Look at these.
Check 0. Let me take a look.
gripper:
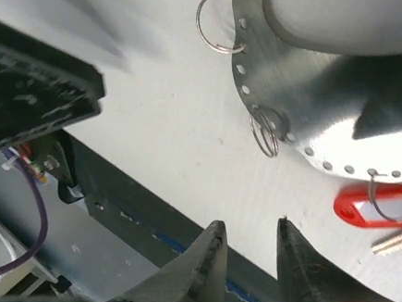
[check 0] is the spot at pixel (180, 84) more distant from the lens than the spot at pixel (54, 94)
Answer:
Yes
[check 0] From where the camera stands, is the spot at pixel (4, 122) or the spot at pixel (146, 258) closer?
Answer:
spot at pixel (4, 122)
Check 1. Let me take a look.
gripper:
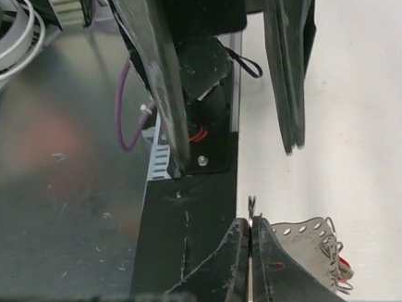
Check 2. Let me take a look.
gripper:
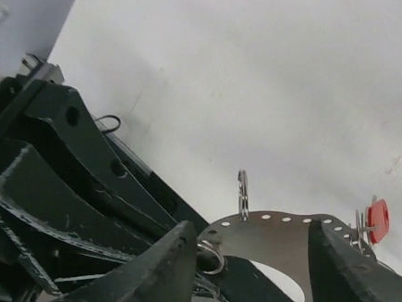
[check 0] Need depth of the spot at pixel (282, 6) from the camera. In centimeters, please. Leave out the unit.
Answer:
13.9
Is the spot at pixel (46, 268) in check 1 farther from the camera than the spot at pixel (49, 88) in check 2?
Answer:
Yes
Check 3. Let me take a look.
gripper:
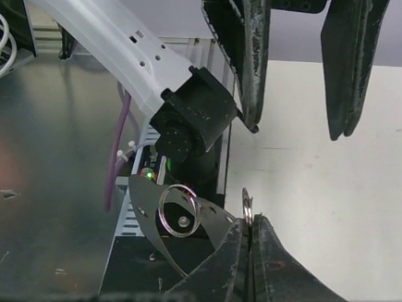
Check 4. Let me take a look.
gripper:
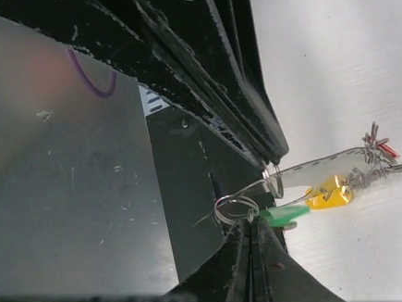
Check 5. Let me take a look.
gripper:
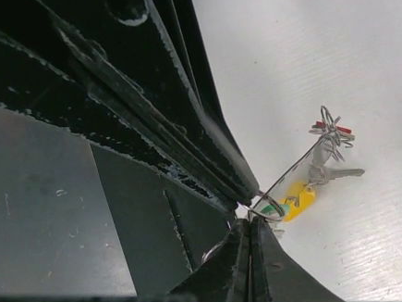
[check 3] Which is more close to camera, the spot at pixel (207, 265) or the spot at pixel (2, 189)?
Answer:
spot at pixel (207, 265)
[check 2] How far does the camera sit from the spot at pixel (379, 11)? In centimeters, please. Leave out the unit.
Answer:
42.2
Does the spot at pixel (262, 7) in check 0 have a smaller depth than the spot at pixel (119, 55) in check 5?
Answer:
No
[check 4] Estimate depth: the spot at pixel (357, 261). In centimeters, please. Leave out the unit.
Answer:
34.2
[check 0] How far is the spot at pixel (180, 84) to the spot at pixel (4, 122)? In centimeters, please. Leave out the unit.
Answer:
7.8
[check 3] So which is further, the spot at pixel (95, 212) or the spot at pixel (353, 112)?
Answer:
spot at pixel (95, 212)
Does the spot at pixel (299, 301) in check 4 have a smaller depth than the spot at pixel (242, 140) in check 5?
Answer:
Yes
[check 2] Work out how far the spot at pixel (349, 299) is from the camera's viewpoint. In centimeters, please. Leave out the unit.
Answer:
7.8
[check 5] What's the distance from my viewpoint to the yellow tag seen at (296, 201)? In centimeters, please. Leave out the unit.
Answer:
35.8
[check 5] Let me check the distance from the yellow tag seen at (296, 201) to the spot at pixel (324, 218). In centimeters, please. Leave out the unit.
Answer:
2.9
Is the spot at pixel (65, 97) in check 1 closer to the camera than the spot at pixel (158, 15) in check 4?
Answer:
No
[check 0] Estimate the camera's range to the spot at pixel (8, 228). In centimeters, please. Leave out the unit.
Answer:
75.1
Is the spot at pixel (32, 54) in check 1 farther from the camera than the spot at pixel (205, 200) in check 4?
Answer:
Yes
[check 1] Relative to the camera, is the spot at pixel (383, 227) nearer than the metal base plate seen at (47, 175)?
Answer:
Yes
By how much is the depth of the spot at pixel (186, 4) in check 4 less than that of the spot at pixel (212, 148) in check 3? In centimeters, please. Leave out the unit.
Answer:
40.2
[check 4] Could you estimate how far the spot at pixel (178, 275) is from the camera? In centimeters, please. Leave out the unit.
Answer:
42.9
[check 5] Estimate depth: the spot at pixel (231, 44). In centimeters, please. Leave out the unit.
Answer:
39.3
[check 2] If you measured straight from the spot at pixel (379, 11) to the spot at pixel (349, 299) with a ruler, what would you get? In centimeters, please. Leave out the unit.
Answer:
42.3
